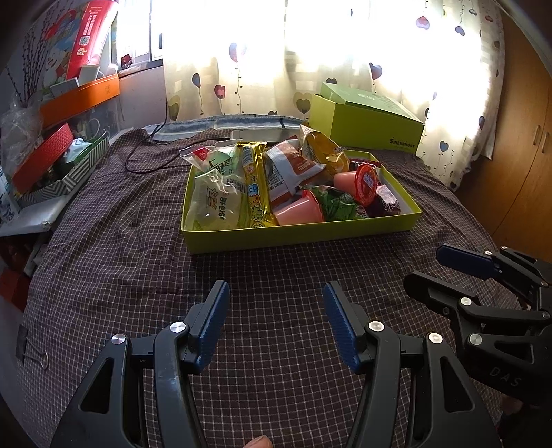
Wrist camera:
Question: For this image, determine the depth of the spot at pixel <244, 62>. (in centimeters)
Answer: 43.7 cm

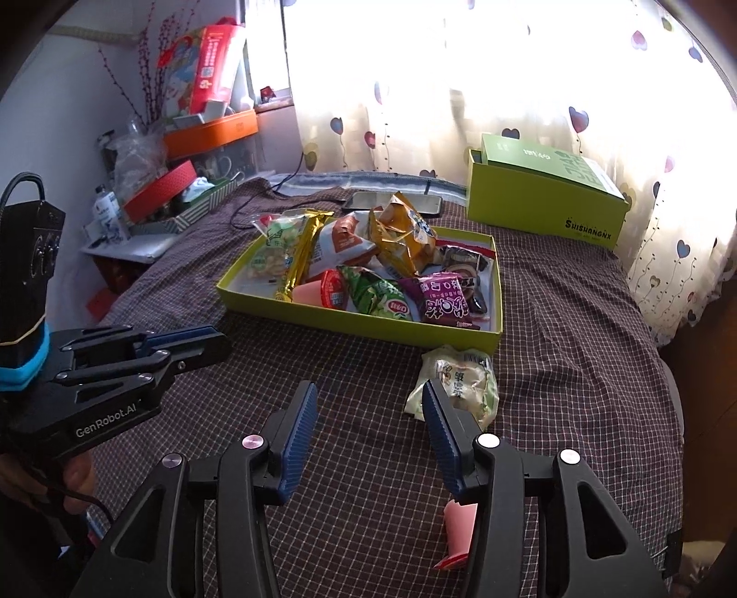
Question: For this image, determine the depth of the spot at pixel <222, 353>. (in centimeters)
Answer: 16.0 cm

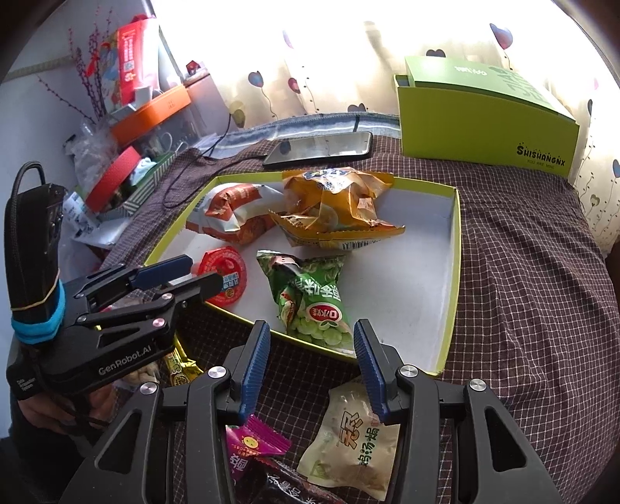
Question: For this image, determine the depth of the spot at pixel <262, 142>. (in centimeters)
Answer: 39.6 cm

